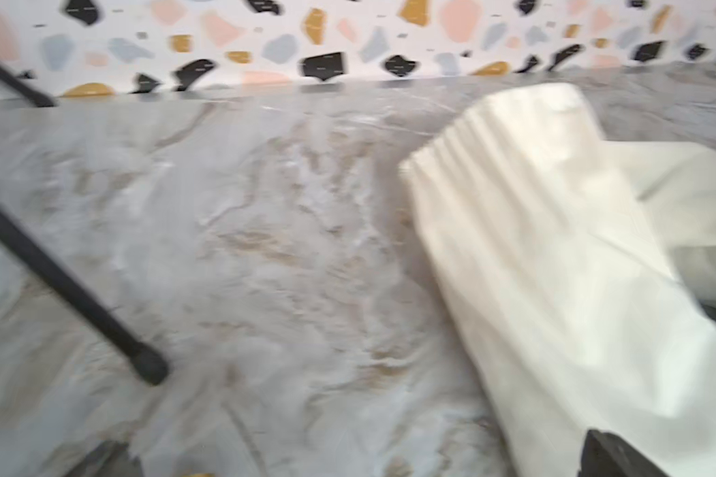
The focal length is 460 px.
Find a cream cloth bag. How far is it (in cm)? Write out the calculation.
Location: (593, 344)
Edges: (504, 433), (696, 304)
Apparent size = √((696 − 504)² + (433 − 304)²) = 231 px
Actual size ≈ 13.2 cm
Depth = focal length × actual size / apparent size = 460 × 13.2 / 231 = 26.3 cm
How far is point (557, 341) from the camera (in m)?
0.266
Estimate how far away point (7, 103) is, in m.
0.435
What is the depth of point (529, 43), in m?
0.597
